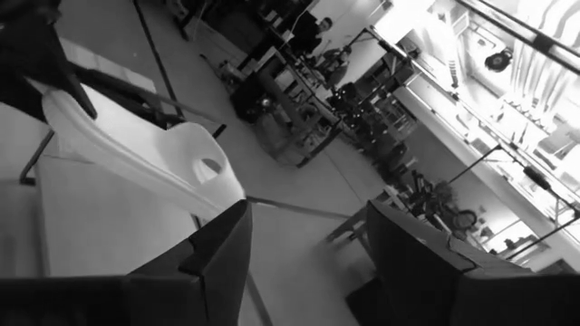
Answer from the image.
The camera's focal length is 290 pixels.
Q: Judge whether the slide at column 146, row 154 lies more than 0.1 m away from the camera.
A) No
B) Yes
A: B
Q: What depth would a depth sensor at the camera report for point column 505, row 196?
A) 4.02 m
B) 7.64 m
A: A
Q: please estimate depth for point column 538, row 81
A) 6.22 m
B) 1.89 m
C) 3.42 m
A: C
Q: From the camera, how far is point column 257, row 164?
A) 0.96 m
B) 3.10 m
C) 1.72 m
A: B
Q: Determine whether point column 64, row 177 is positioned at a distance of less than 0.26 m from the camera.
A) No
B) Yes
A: A
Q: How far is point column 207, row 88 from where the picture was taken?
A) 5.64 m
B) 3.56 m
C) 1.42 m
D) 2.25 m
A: B
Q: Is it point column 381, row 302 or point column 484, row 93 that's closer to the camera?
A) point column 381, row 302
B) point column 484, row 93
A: A
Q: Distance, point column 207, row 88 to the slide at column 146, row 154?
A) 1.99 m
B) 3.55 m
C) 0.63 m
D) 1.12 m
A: B
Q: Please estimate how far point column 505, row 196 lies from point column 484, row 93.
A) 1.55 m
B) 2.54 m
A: A
